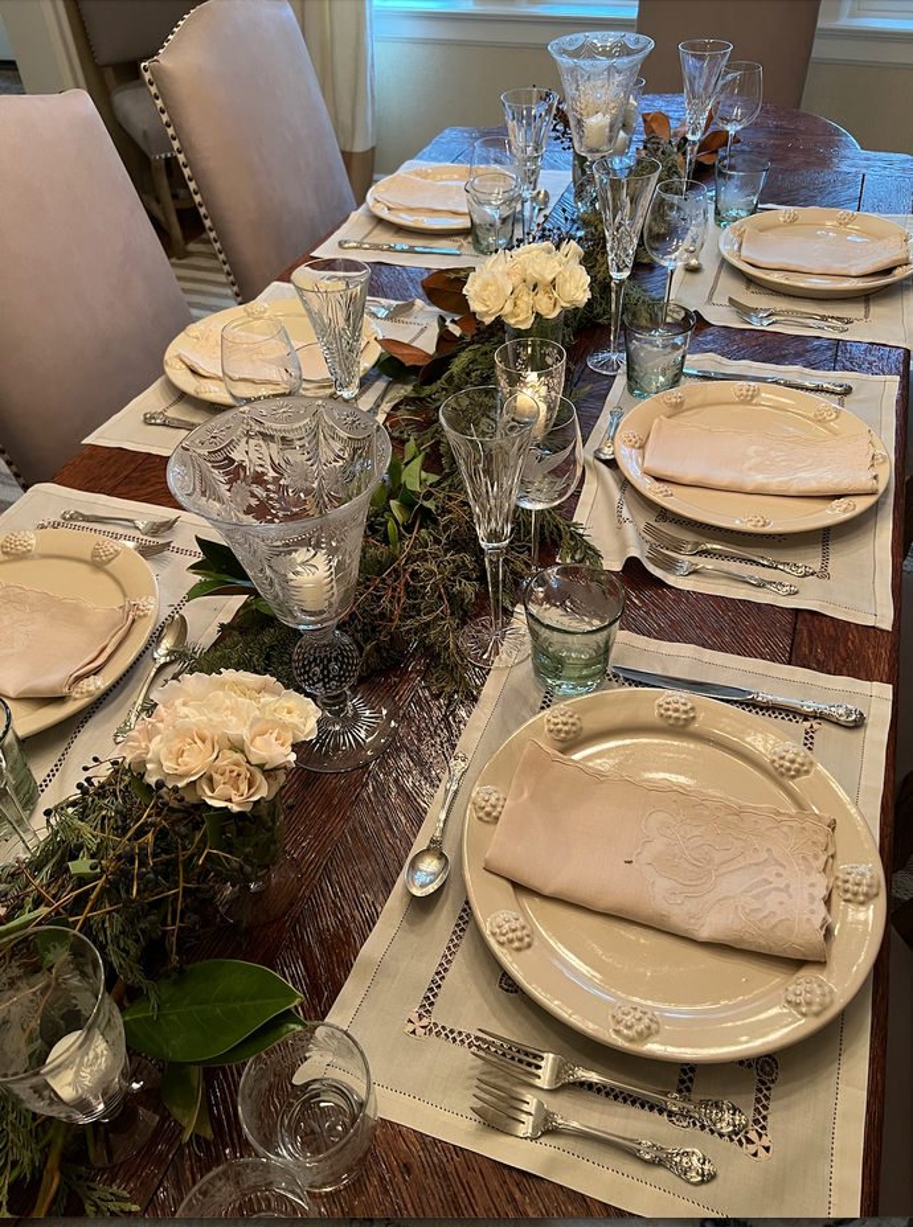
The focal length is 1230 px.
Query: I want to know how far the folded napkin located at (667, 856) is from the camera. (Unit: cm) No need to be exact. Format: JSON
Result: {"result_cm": 84}
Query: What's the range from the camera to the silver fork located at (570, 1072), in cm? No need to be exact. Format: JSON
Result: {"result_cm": 75}
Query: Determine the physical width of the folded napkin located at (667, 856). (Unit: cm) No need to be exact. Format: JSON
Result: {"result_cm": 9}
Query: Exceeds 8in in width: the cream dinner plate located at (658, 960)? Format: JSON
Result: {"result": true}
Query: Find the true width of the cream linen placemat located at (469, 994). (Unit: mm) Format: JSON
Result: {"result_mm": 344}
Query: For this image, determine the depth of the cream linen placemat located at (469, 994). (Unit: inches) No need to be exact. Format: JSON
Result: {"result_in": 31}
